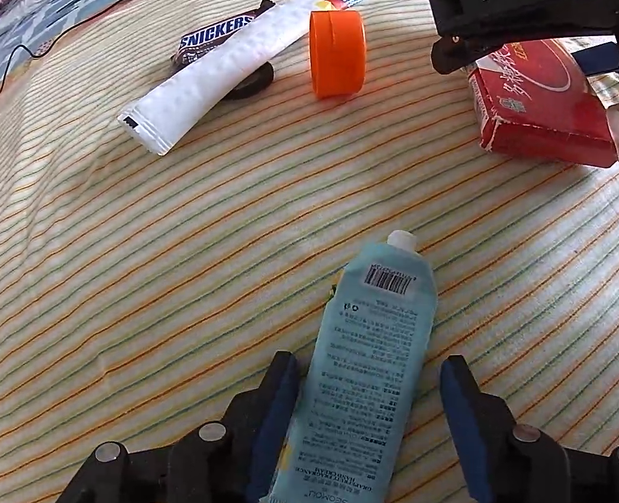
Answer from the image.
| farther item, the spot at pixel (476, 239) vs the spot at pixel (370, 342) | The spot at pixel (476, 239). |
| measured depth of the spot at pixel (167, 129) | 16 cm. |
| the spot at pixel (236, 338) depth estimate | 13 cm. |
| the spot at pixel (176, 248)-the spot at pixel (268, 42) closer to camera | The spot at pixel (176, 248). |
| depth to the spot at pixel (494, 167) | 15 cm. |
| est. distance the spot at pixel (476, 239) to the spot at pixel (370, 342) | 6 cm. |
